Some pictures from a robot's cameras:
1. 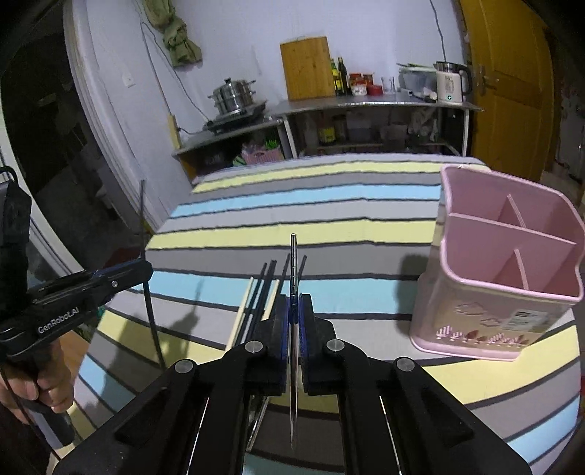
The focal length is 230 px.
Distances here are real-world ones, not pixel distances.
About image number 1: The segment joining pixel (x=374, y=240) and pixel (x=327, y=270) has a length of 3.1 inches.
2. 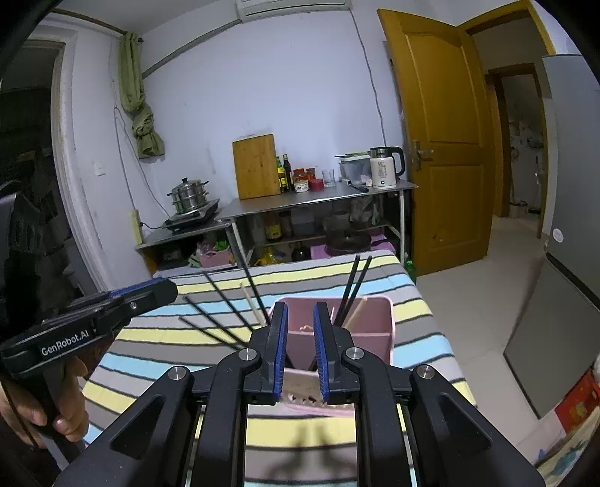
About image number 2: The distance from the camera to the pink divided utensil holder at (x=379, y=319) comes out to 10.6 inches.
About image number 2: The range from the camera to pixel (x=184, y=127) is 56.4 inches.
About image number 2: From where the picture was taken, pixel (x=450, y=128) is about 44.0 inches away.
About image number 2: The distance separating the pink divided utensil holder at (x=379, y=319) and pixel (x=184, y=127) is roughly 72.3 inches.
